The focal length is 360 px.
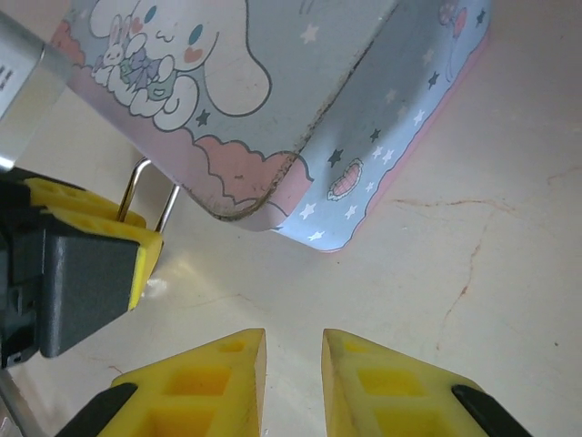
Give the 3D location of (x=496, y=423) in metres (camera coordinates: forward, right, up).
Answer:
(0.054, 0.032, -0.031)

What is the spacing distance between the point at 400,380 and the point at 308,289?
0.093 metres

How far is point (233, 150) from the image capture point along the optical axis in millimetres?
108

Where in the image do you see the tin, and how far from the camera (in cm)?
(273,83), 10.6 cm

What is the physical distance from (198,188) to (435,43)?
9.1 cm

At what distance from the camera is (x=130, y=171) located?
0.249 meters

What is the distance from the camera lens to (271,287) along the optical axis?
17.3 cm

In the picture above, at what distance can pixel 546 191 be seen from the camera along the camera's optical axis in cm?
12.9

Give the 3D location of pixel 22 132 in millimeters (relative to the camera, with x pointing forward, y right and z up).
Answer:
(112, -84, 27)

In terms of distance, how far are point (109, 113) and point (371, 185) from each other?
0.361ft

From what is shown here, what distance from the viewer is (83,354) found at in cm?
22.7

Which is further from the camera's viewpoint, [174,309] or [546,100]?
[174,309]

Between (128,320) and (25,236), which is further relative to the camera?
(128,320)

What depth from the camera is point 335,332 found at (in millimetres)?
87

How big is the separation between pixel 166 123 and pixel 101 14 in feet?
0.294

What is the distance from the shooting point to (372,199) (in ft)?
0.500

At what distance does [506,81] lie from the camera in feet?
0.473

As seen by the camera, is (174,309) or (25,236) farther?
(174,309)
